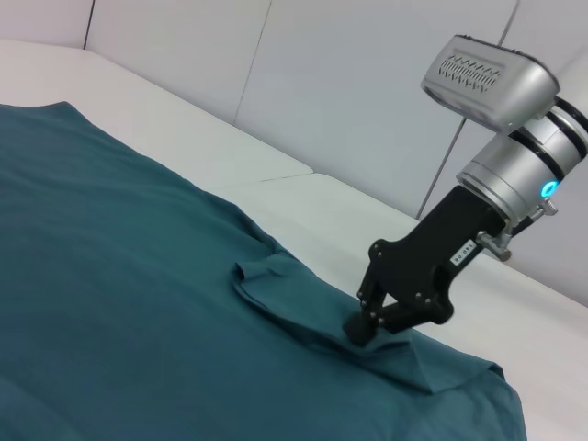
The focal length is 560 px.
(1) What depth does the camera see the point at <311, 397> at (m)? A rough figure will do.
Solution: Roughly 0.38 m.
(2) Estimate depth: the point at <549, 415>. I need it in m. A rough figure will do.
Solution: Roughly 0.46 m.
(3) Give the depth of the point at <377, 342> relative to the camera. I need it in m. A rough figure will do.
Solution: Roughly 0.44 m.
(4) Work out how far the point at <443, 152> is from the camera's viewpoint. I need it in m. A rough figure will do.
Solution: Roughly 0.82 m.
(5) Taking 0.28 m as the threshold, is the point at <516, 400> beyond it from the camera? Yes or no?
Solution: Yes.
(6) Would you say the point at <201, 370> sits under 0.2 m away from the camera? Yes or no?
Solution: No.
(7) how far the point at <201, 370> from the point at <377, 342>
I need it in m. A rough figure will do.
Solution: Roughly 0.15 m.
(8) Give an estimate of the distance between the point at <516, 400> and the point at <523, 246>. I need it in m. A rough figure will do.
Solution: Roughly 0.39 m.
